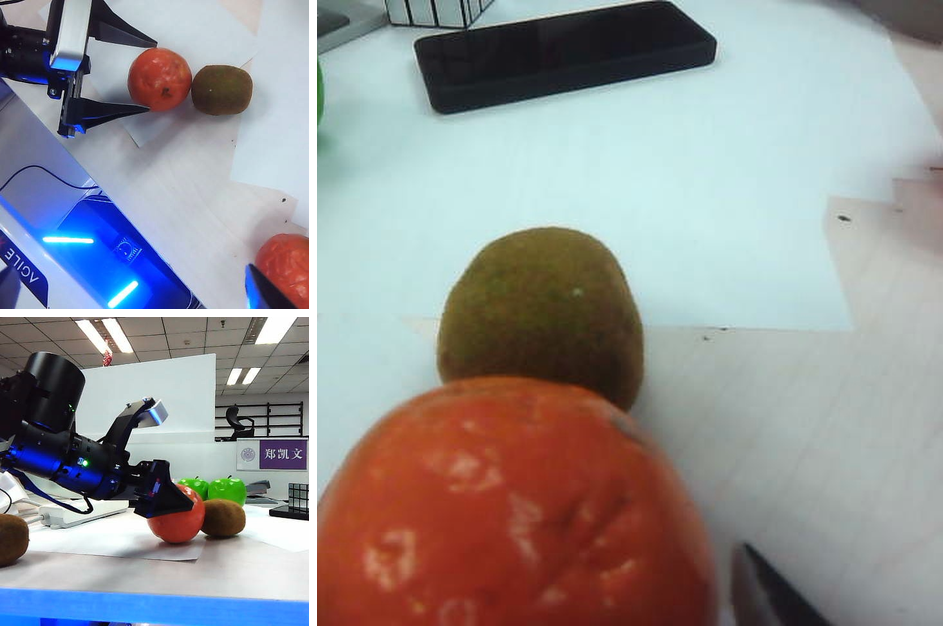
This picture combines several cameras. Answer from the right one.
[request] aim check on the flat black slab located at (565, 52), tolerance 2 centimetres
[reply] no
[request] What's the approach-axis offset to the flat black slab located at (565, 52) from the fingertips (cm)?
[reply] around 30.7 centimetres
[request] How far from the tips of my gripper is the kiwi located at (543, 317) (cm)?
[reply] around 6.4 centimetres
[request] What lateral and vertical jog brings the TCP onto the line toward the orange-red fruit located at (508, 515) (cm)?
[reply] right by 0.2 centimetres and up by 1.6 centimetres
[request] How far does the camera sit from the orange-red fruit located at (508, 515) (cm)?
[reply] around 8.1 centimetres
